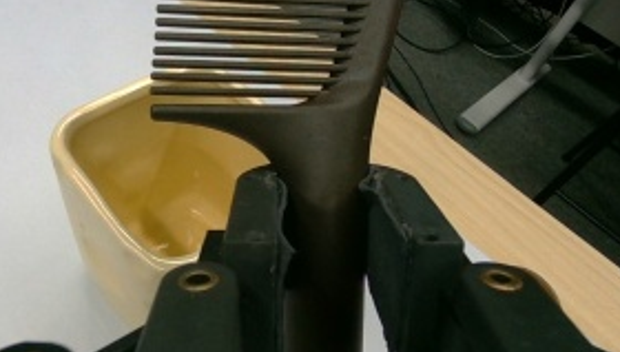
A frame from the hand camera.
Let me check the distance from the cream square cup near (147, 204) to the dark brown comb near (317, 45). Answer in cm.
Roughly 19.2 centimetres
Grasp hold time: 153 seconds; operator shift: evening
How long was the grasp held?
The grasp was held for 153 seconds.
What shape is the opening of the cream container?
The opening is roughly square with rounded corners.
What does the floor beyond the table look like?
The floor is dark grey, with some cables lying on it.
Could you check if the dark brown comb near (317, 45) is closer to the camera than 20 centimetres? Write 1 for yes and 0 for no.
1
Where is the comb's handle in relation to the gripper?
The comb's handle is between the gripper's two black jaws.
